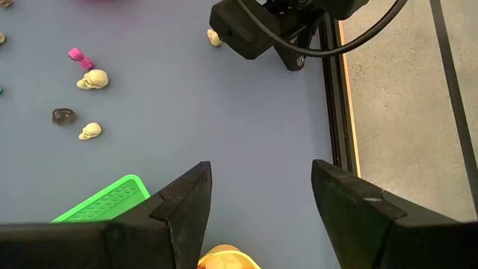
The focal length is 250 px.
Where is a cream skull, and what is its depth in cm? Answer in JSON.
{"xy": [95, 81], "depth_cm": 27.1}
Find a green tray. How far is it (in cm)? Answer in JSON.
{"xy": [125, 193], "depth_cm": 24.8}
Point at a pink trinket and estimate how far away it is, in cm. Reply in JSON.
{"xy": [87, 63], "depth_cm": 27.6}
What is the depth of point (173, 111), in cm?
29.4
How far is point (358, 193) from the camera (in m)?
0.07
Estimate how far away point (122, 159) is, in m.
0.28
